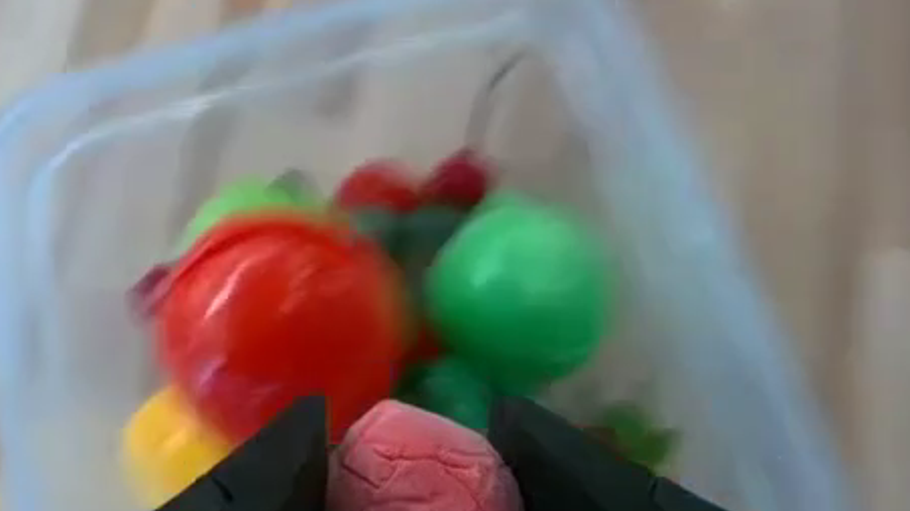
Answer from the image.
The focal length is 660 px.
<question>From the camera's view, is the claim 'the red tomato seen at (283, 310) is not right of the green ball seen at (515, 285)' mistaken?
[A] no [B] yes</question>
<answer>A</answer>
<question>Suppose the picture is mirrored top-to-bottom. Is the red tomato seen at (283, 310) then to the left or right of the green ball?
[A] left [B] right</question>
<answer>A</answer>
